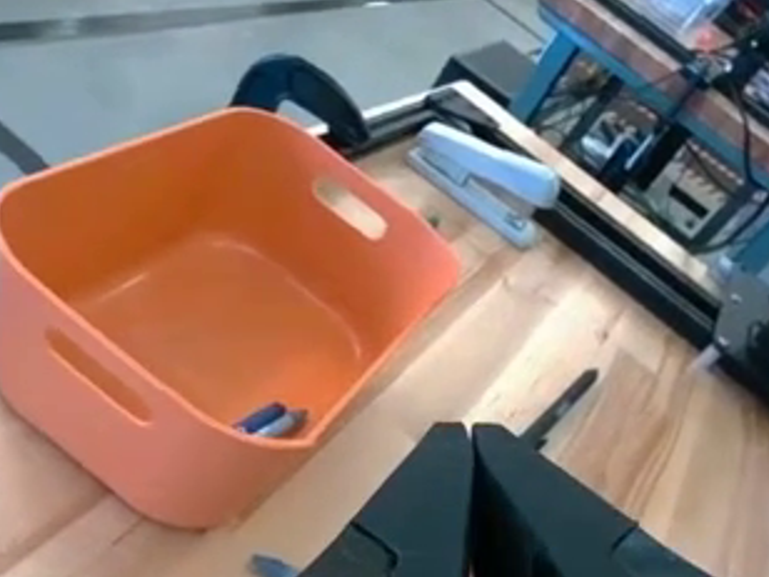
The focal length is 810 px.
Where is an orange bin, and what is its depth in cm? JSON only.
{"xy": [198, 300], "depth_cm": 41.5}
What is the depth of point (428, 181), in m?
0.653
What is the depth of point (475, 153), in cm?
64.2
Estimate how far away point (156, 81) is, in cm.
233.4
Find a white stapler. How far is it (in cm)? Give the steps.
Location: (493, 181)
Opposite edges: (415, 148), (536, 209)
Size in pixels = sqrt((536 - 415)**2 + (209 - 148)**2) = 136 px
Actual size ~ 10.9 cm
Depth = focal length * actual size / size in pixels = 810 * 10.9 / 136 = 64.9 cm
